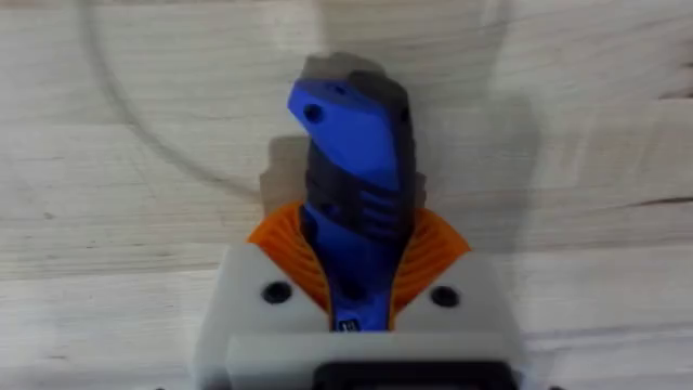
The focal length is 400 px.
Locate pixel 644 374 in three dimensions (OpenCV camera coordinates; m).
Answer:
(0.234, 0.148, 0.316)

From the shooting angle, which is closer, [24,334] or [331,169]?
[331,169]

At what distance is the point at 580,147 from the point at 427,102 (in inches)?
3.19

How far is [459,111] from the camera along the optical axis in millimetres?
174

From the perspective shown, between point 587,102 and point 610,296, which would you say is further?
point 610,296

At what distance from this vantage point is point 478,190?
200 mm

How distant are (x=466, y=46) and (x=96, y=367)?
0.992 ft

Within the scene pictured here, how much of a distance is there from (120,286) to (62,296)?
0.035 metres

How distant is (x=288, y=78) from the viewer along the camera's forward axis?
0.161 metres

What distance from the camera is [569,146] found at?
188 millimetres

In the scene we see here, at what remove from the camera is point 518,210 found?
210 mm

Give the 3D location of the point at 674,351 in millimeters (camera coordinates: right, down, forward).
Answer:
(244, 123, 299)

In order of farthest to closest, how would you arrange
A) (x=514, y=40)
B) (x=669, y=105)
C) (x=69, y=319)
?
1. (x=69, y=319)
2. (x=669, y=105)
3. (x=514, y=40)

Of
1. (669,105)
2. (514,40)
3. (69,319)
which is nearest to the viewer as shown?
(514,40)

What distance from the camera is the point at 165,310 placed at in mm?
238

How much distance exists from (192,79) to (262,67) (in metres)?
0.029

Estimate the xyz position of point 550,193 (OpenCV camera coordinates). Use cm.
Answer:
(10.3, 0.2, 20.4)

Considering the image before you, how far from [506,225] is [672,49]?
105 mm

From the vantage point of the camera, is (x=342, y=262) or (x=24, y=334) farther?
(x=24, y=334)

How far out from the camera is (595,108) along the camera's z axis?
0.583 ft

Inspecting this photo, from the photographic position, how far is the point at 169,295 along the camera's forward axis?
23.1 centimetres

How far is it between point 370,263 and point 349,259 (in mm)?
10

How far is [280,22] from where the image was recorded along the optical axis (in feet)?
0.488
